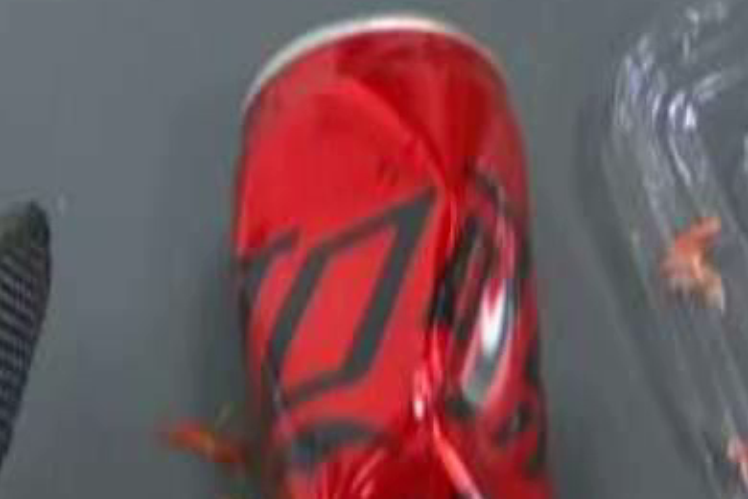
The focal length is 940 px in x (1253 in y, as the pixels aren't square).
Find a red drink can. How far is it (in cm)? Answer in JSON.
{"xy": [388, 304], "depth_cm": 15.7}
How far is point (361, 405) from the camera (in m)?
0.152
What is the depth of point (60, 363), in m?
0.232
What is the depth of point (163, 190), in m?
0.243
